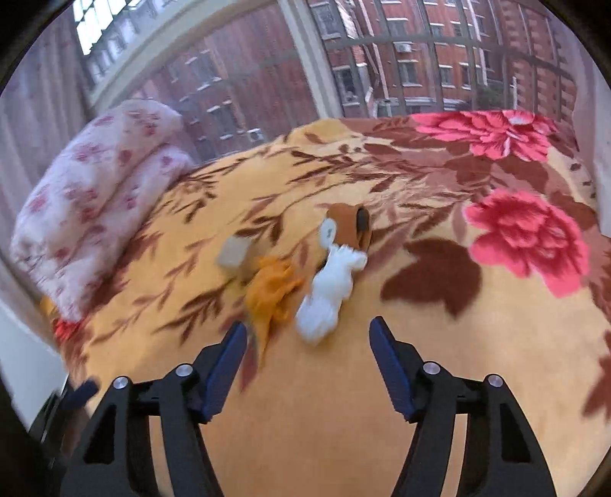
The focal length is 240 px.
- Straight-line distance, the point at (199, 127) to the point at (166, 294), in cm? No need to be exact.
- approx. 67 centimeters
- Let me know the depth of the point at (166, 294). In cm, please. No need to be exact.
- approx. 29 centimeters
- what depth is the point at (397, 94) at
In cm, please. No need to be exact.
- approx. 46 centimeters
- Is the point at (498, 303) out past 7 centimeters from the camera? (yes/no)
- yes
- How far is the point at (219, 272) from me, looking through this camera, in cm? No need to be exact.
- approx. 28 centimeters
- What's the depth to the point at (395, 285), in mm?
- approx. 210 millimeters
